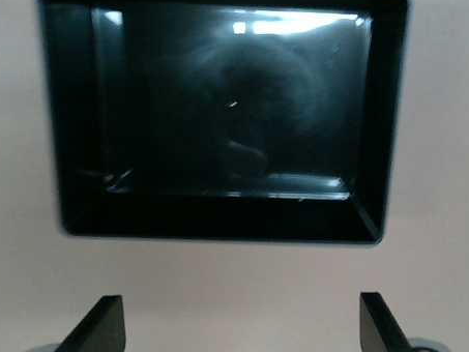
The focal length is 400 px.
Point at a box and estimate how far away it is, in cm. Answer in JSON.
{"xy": [390, 112], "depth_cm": 38.3}
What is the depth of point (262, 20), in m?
0.43
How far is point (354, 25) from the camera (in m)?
0.44
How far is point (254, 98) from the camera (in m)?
0.46
